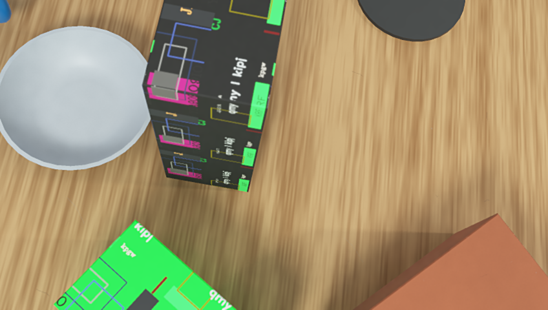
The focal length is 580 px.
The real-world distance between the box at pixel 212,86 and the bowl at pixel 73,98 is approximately 20.4 cm.
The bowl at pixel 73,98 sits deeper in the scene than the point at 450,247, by 7.0 cm.
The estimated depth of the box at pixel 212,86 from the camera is 28.9 cm.
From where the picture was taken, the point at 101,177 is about 43.7 cm away.
